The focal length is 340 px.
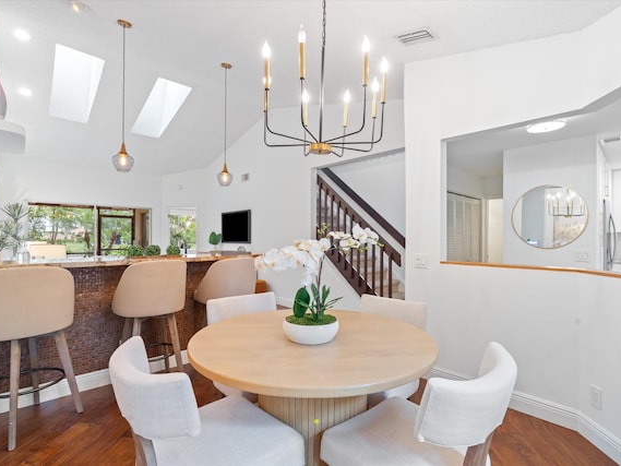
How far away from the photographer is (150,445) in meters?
1.10

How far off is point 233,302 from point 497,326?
194cm

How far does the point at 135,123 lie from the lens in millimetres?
6071

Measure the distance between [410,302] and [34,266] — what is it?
2.34m

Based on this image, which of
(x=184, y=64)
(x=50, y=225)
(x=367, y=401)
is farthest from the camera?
(x=50, y=225)

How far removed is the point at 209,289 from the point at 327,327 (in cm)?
184

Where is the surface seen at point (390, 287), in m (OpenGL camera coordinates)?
(0.91, -0.62, -3.91)

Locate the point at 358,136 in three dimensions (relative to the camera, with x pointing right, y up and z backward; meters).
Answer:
(0.65, 1.29, -4.59)

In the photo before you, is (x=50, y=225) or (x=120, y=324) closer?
(x=120, y=324)

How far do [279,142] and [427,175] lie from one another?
3.49 metres

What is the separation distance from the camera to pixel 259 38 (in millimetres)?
3142

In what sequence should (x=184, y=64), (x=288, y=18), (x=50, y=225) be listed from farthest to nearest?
(x=50, y=225), (x=184, y=64), (x=288, y=18)

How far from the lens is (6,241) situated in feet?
9.07

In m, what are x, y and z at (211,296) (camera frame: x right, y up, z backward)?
(-0.87, -0.56, -3.03)

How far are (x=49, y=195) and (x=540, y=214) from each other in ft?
27.1

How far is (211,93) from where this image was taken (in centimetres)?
534

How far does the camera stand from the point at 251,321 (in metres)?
1.84

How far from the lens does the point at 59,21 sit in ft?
11.3

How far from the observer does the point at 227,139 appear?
681cm

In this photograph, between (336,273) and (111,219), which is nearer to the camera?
(336,273)

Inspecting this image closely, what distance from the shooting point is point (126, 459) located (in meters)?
1.89

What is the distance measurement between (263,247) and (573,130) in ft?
15.5

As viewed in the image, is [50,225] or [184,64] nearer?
[184,64]
